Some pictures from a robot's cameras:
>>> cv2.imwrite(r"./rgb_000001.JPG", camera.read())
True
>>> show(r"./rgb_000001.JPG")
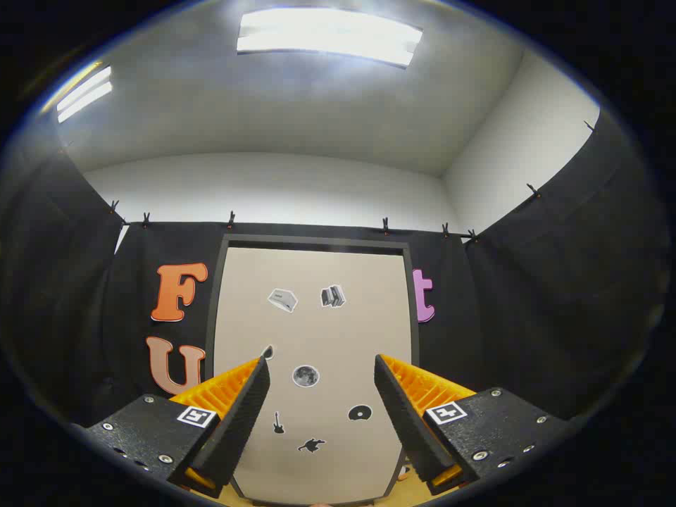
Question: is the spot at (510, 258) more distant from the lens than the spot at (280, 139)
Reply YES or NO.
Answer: NO

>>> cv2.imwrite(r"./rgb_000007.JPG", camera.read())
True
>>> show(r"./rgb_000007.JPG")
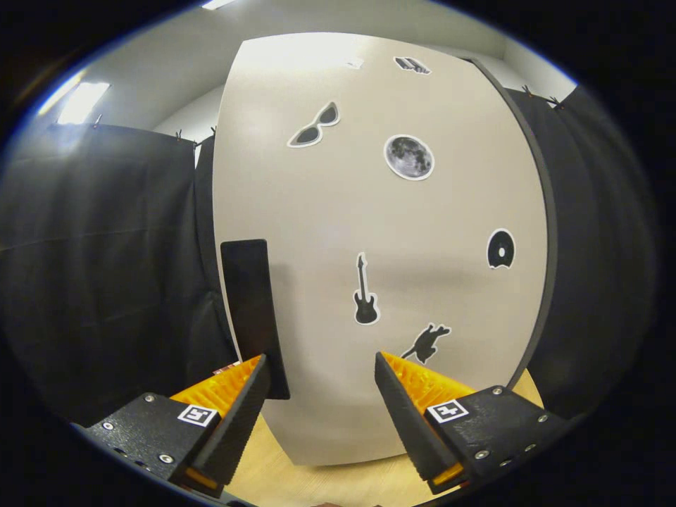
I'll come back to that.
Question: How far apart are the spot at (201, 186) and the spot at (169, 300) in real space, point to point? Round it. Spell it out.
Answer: fifty-three centimetres

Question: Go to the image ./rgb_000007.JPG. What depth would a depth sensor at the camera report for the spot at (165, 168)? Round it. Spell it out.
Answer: seventy-one centimetres

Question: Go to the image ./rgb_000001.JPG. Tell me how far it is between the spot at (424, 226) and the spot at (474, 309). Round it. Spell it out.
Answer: eighty-five centimetres

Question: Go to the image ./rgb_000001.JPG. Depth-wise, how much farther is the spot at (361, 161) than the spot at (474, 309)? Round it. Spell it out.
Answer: ninety-three centimetres

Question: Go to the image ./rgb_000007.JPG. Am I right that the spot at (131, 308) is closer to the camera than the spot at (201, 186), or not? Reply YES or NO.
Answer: YES

